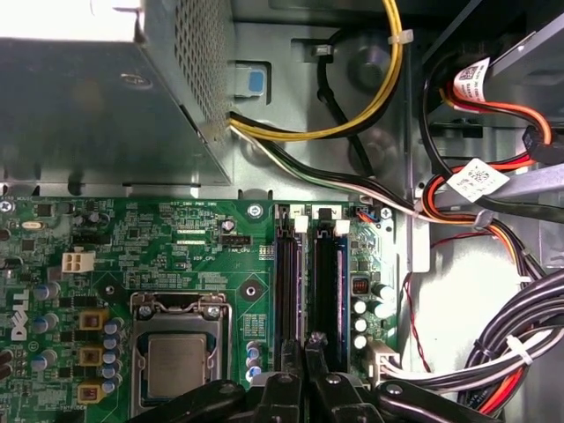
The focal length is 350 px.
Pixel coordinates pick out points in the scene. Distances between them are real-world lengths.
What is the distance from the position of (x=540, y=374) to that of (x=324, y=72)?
0.23 metres

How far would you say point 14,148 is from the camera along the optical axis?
0.12m

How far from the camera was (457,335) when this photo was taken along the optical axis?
0.21 m

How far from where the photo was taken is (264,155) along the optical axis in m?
0.20

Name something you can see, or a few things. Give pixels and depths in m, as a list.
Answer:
- processor socket (177, 365): 0.180 m
- motherboard (177, 239): 0.189 m

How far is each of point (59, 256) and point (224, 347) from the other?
101 mm

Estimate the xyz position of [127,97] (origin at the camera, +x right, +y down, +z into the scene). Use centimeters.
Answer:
(-3.2, -2.5, 7.2)

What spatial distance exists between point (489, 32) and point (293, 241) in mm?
127

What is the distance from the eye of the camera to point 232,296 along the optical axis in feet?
0.62

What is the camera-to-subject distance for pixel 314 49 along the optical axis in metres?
0.21

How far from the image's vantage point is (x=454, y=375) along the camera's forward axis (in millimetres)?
146

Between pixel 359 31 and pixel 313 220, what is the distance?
122mm

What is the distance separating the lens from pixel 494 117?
189 mm

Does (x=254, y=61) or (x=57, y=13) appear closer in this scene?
(x=57, y=13)

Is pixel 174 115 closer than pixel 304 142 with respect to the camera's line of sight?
Yes

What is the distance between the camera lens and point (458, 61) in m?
0.14

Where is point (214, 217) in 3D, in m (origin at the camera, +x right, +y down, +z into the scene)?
(-0.036, 0.000, 0.191)

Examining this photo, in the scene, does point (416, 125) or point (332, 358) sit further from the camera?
point (416, 125)
